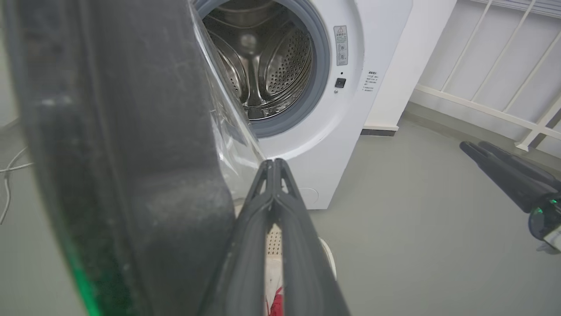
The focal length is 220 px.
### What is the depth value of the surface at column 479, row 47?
Depth: 1.42m.

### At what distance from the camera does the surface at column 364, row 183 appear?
The depth is 0.98m.

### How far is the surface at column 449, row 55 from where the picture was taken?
Estimated at 1.56m.

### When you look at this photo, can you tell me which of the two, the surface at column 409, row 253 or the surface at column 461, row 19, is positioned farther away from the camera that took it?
The farther one is the surface at column 461, row 19.

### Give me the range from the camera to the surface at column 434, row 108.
About 1.74m from the camera.

